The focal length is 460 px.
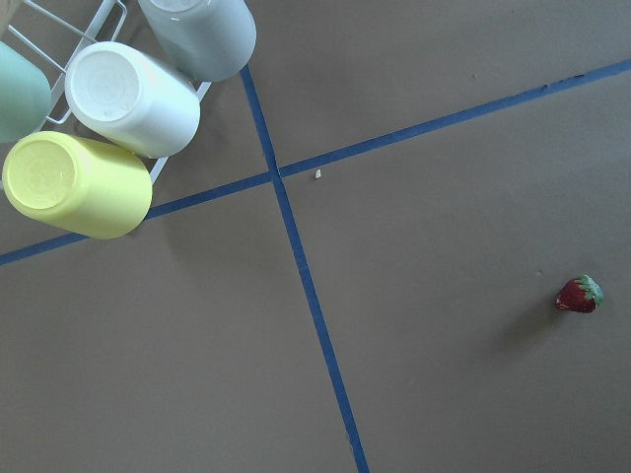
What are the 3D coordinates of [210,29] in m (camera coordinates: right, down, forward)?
(-0.070, -0.140, 0.305)

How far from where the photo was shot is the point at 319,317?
42.5cm

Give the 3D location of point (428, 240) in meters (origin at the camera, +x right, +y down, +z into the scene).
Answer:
(0.103, 0.002, 0.422)

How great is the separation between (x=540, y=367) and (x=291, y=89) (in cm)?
34.3

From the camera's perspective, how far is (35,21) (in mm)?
448

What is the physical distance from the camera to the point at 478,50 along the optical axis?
1.399 ft

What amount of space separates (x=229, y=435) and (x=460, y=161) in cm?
33.2

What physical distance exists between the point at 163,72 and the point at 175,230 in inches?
6.51

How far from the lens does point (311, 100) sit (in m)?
0.434

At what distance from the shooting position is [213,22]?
0.301 metres

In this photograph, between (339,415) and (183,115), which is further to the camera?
(339,415)

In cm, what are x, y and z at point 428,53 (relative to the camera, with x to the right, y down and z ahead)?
(10.5, -17.4, 42.9)

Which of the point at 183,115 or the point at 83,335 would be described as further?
the point at 83,335

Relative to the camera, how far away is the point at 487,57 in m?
0.426

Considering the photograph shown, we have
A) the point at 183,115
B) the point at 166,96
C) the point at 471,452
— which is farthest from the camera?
the point at 471,452

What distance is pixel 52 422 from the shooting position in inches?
17.13

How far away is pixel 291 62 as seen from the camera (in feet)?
1.430

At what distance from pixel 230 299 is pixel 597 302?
1.053 feet

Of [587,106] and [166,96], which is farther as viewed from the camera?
[587,106]

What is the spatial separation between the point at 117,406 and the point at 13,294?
0.490 ft

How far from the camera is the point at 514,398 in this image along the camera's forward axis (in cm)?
41.2

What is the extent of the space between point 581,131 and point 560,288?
145mm

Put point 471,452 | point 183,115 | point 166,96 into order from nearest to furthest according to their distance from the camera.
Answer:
point 166,96 → point 183,115 → point 471,452
